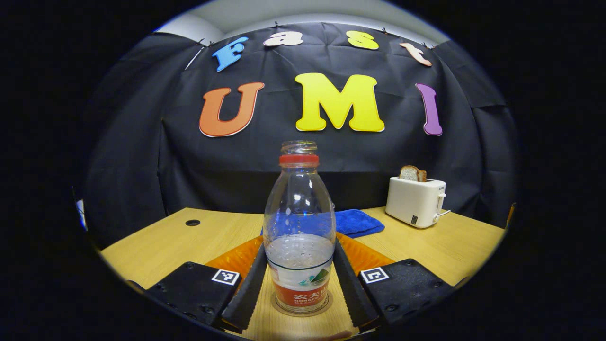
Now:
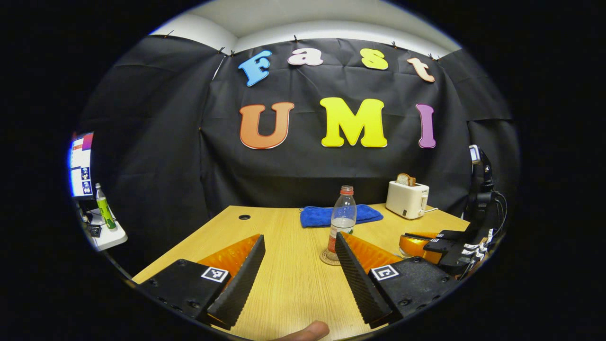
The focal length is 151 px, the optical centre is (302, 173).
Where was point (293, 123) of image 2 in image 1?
[261, 104]
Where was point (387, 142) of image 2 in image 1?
[384, 126]
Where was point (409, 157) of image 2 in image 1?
[413, 146]
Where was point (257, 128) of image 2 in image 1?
[218, 112]
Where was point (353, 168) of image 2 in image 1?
[340, 159]
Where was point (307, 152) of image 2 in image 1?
[276, 139]
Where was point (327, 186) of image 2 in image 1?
hidden
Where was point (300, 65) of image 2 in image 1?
[277, 46]
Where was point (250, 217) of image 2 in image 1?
[199, 223]
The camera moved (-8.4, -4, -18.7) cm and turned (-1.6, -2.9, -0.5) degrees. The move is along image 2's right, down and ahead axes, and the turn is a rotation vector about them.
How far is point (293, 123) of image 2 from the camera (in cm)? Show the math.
Match in image 1: (261, 104)
Lens distortion: too large to triangulate
Estimated depth ≈ 68.0 cm
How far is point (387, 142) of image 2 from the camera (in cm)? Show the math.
Match in image 1: (384, 126)
Lens distortion: too large to triangulate
Estimated depth ≈ 65.4 cm
